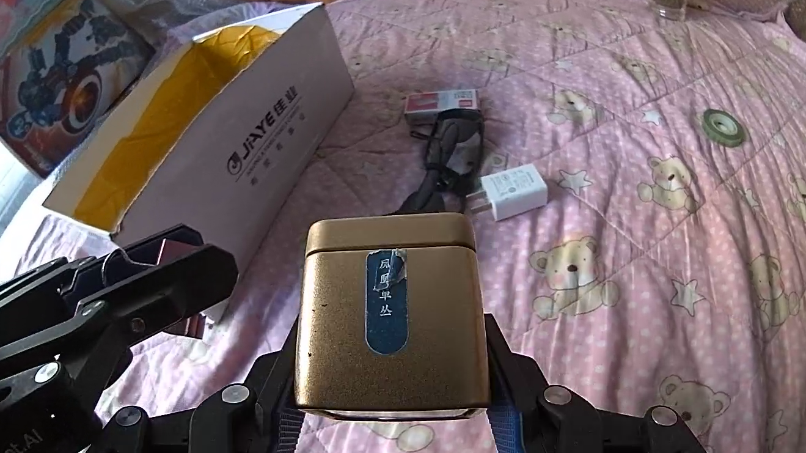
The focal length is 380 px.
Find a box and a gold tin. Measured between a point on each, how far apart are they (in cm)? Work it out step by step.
Box: pixel (275, 143), depth: about 31.3 cm
Gold tin: pixel (392, 315), depth: about 8.5 cm
Offset across the image: about 13.6 cm
Depth offset = 31.3 - 8.5 = 22.8 cm
Distance = sqrt(offset across the image^2 + depth offset^2) = sqrt(13.6^2 + 22.8^2) = 26.5 cm
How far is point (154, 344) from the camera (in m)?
0.28
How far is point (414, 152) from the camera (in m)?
0.33
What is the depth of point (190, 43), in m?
0.42
